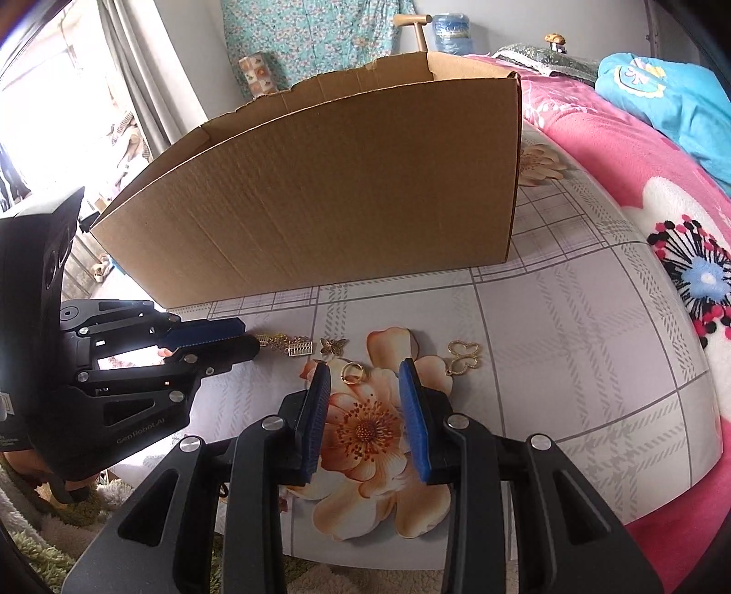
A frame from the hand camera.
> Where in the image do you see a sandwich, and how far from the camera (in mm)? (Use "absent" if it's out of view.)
absent
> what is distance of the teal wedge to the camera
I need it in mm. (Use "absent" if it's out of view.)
absent
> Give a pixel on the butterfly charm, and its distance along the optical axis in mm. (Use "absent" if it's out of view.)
[332, 345], 159 millimetres
